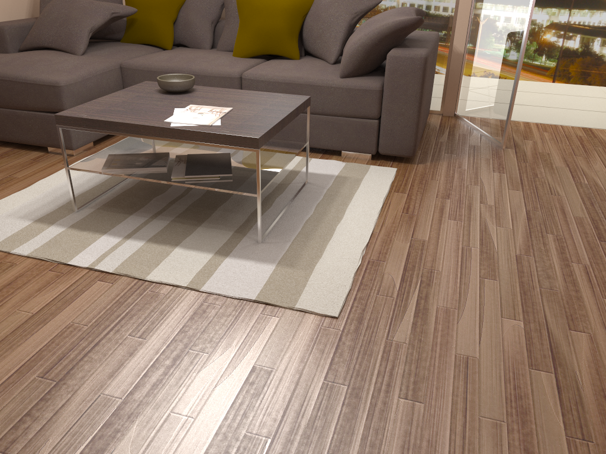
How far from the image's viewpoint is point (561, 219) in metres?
2.98

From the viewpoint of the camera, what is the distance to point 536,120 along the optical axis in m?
4.78

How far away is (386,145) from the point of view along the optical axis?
12.0 feet

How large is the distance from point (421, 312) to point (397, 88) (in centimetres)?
183

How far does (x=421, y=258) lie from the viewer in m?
2.56

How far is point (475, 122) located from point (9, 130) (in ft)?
12.0

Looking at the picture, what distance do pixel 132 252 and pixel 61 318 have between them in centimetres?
53

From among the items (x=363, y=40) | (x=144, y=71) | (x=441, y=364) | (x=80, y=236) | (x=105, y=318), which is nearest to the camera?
(x=441, y=364)

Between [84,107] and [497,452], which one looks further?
[84,107]

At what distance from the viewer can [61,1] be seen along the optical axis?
13.8 ft

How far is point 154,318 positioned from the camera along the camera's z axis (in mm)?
2096

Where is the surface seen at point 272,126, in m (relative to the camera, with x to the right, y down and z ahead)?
(-0.15, -0.49, 2.55)

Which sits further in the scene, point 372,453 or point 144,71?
point 144,71

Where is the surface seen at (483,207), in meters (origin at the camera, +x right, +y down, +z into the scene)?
(1.07, -0.11, 3.09)

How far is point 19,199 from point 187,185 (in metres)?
1.15

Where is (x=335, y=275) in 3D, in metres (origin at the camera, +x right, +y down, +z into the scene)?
(0.15, 0.22, 2.39)

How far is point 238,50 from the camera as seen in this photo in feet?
13.7

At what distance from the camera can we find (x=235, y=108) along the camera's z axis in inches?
111

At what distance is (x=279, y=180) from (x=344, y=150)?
0.65 meters

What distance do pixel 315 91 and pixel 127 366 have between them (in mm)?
2396

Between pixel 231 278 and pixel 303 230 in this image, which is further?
pixel 303 230

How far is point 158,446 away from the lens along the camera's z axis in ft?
5.11

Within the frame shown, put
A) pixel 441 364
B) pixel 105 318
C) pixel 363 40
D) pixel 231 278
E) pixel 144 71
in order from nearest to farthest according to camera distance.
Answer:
pixel 441 364 < pixel 105 318 < pixel 231 278 < pixel 363 40 < pixel 144 71
